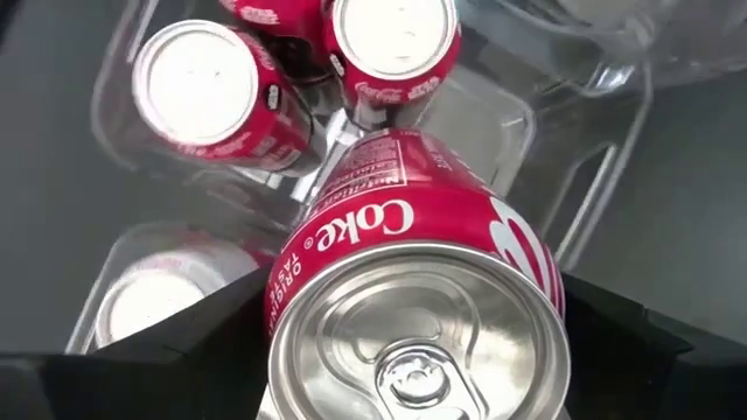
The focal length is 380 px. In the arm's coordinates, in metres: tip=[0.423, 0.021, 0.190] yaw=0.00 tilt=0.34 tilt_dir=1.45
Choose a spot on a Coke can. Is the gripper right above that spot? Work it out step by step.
Coke can: at (420, 293)
Going straight down, the gripper lands at: (411, 279)
Error right in the image: about -0.004 m
Error up in the image: about 0.004 m
Image right, in the arm's axes = (cos(yaw), sin(yaw)) = (cos(0.00), sin(0.00)) = (1.000, 0.000)
Image up, in the arm's axes = (-sin(yaw), cos(yaw)) = (0.000, 1.000)
Move = error right * image right + error up * image up = -0.004 * (1.000, 0.000) + 0.004 * (0.000, 1.000) = (-0.004, 0.004) m
Goal = tip + move = (0.423, 0.021) + (-0.004, 0.004) = (0.419, 0.025) m
Length of the move = sqrt((-0.004)^2 + 0.004^2) = 0.006 m
Lined up (within 0.02 m)? 0.006 < 0.02, so yes
